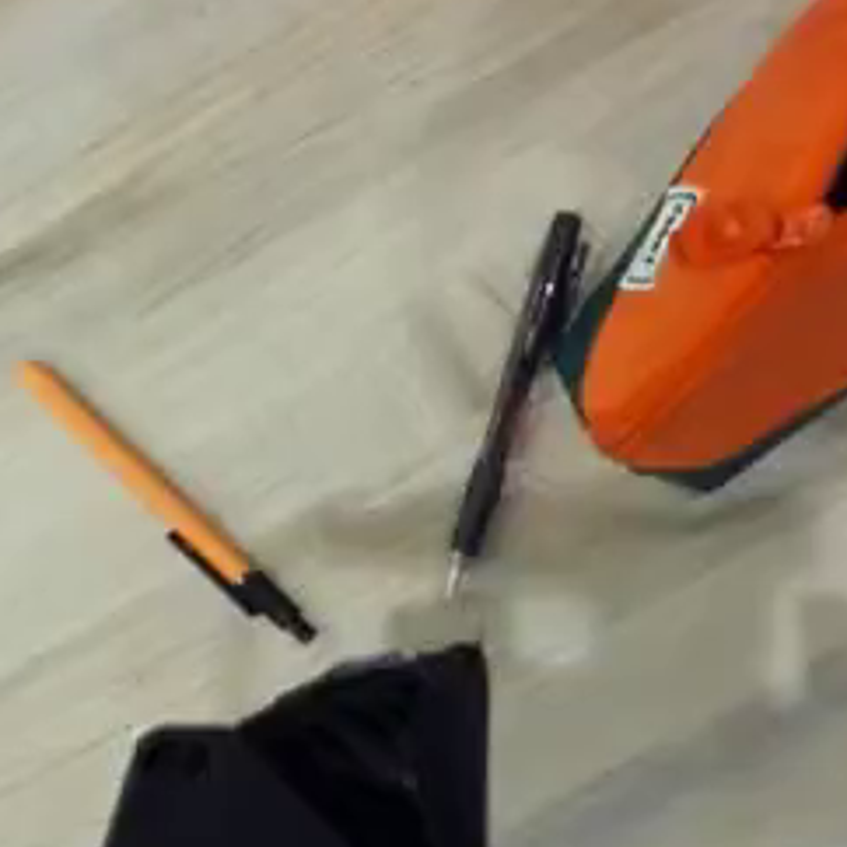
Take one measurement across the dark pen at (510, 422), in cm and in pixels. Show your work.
Actual size ≈ 13.7 cm
Edge pixels: (461, 584), (574, 216)
Size in the image = √((574 − 461)² + (584 − 216)²) = 385 px
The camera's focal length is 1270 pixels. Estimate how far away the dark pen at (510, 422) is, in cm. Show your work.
Depth = focal length × actual size ÷ size in the image = 1270 × 13.7 ÷ 385 = 45.2 cm
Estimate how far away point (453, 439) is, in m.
0.46
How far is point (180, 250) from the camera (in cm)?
46.7
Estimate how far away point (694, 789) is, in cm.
45.9
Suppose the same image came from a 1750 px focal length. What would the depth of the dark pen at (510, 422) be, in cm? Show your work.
Depth = focal length × actual size ÷ size in the image = 1750 × 13.7 ÷ 385 = 62.3 cm
